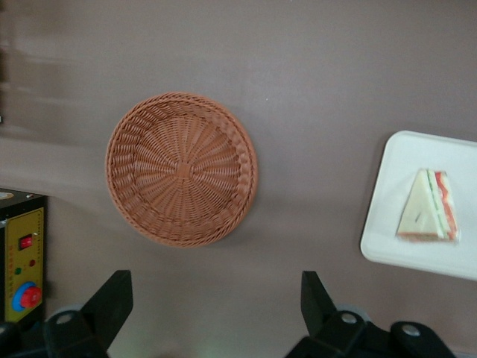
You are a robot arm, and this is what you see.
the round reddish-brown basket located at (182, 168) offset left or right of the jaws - Left by 10.1 cm
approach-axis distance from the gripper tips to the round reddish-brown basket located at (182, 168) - 42.6 cm
